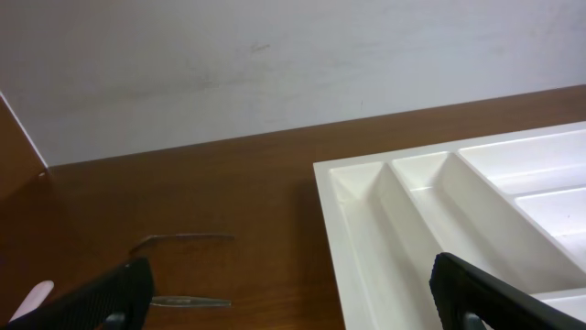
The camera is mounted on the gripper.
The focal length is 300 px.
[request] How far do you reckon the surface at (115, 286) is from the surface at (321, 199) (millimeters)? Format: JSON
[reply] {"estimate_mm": 261}
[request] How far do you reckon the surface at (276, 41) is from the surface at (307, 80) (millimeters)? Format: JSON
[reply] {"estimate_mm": 91}
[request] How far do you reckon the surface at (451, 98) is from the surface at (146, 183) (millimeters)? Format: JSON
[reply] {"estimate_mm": 613}
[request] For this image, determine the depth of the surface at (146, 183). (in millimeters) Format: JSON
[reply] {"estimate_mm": 522}
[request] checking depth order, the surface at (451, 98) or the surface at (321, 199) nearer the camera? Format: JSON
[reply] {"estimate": "surface at (321, 199)"}
